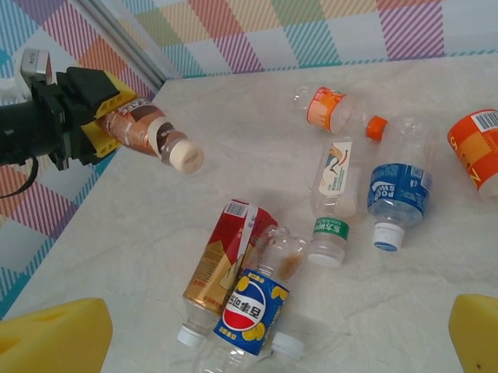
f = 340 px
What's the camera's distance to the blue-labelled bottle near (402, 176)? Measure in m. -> 0.365 metres
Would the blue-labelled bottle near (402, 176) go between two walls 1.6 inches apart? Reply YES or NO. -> NO
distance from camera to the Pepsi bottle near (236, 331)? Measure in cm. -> 35.3 centimetres
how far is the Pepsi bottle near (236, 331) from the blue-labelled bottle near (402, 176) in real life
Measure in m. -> 0.240 metres
